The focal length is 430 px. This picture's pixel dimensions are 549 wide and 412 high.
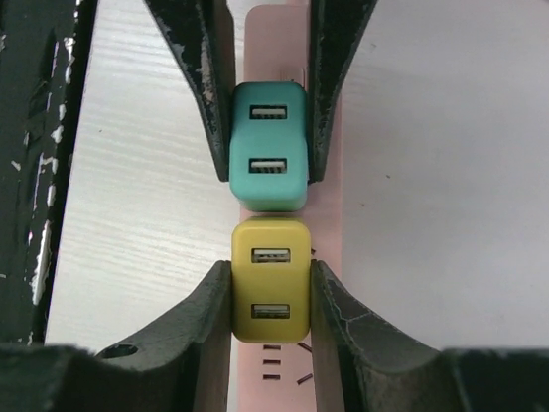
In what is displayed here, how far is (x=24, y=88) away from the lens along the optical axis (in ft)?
0.776

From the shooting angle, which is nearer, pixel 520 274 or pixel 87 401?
pixel 87 401

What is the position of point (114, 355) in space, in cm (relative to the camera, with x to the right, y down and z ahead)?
(-2.6, 2.5, 7.0)

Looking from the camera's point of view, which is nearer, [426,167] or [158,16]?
[158,16]

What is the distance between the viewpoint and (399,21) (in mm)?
232

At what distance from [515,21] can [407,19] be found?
0.058m

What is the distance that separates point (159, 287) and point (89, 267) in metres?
0.041

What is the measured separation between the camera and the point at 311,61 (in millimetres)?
121

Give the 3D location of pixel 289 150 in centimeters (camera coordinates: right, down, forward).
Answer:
(0.5, -1.8, 14.0)

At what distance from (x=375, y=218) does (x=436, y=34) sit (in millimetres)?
104

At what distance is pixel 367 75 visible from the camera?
23.3 cm

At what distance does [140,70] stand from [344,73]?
150mm

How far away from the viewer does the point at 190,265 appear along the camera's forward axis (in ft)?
0.776

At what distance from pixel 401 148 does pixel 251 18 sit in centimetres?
10.2

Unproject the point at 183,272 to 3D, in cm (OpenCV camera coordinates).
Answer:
(-5.0, 3.7, 23.7)

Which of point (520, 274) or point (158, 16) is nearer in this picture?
point (158, 16)

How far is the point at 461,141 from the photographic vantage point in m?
0.232

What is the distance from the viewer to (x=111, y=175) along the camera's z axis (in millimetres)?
237

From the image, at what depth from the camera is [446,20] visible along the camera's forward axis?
231mm

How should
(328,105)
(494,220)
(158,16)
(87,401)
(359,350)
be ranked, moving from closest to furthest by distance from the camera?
(87,401), (359,350), (158,16), (328,105), (494,220)

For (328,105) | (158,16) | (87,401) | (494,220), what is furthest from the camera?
(494,220)

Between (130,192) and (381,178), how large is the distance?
13.8 cm

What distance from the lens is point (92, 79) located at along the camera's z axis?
0.237 m
